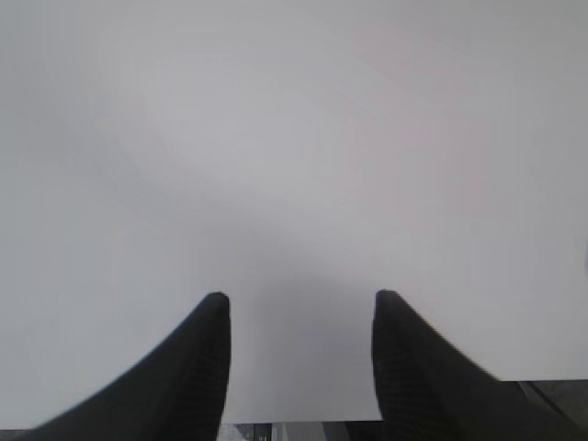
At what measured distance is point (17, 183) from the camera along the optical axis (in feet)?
0.892

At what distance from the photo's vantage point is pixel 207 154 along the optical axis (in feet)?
0.918

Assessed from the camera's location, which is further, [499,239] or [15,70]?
[499,239]

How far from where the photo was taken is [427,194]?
11.50 inches

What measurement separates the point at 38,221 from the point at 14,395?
107 mm

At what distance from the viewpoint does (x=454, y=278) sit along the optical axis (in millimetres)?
296

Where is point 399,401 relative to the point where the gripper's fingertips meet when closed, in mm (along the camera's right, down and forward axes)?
(20, 10, -24)

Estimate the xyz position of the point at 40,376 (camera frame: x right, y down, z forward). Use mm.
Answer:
(-154, 104, 277)

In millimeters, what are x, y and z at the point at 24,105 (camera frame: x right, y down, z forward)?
(-160, -59, 270)

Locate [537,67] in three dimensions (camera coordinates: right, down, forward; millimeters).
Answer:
(157, -89, 296)

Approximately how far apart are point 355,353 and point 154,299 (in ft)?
0.430

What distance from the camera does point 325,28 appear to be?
0.929ft

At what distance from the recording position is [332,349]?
0.290 m

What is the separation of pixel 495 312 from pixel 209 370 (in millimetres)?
256

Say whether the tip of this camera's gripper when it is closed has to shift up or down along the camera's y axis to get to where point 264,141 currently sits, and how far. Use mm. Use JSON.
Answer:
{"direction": "up", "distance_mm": 72}

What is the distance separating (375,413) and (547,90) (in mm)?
238

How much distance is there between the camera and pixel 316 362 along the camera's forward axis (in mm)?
290

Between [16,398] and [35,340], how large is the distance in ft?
0.124

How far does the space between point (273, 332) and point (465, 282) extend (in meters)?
0.129

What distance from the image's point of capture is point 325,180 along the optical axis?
0.286 metres

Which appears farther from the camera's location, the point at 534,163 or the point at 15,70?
the point at 534,163

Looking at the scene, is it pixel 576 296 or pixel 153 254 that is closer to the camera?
pixel 153 254

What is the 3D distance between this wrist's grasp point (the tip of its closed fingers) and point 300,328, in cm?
17.4

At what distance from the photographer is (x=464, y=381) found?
7.7cm

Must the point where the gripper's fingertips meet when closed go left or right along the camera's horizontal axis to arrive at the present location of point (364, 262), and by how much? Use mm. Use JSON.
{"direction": "right", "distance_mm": 43}
